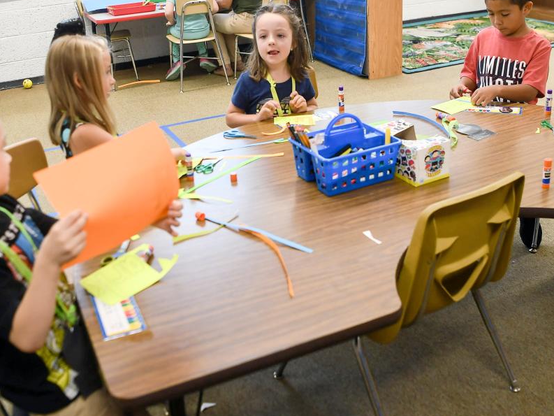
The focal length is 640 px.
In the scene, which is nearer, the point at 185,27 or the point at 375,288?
the point at 375,288

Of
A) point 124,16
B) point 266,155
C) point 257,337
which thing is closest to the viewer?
point 257,337

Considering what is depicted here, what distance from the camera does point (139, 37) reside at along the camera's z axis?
250 inches

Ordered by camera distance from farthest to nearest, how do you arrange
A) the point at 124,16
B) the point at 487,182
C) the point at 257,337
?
1. the point at 124,16
2. the point at 487,182
3. the point at 257,337

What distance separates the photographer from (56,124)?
1.91m

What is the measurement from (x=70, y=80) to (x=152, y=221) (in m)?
0.73

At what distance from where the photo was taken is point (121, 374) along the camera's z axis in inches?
43.9

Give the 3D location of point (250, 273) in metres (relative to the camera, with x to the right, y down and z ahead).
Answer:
(-0.06, 0.14, 1.39)

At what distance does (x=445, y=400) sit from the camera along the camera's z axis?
191 centimetres

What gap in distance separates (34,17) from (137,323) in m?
5.35

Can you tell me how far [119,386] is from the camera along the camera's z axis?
1.08m

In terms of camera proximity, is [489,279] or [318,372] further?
[318,372]

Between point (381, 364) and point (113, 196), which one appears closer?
point (113, 196)

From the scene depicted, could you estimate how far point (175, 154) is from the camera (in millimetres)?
1913

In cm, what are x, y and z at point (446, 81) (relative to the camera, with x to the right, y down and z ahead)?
(139, -104, 518)

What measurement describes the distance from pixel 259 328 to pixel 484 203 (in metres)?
0.64

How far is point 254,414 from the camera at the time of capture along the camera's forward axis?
1.93 metres

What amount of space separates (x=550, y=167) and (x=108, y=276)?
1170 millimetres

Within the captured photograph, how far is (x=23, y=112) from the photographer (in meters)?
5.19

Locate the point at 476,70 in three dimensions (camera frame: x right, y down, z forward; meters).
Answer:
(0.88, -0.60, 2.76)

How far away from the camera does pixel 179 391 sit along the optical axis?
1.09 metres

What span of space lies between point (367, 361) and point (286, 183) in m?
0.69

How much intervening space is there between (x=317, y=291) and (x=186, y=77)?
496 cm
